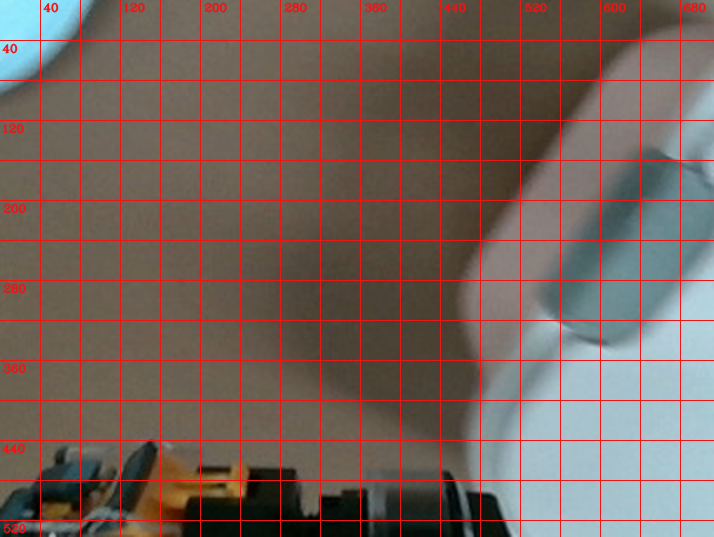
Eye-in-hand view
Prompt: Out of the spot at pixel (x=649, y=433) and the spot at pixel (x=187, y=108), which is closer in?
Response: the spot at pixel (x=649, y=433)

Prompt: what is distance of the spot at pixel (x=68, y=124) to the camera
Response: about 418 mm

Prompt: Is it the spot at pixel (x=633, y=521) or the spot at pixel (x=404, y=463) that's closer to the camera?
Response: the spot at pixel (x=633, y=521)

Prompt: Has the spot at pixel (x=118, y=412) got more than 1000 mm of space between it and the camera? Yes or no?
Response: no

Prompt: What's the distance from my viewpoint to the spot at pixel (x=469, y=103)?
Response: about 437 mm

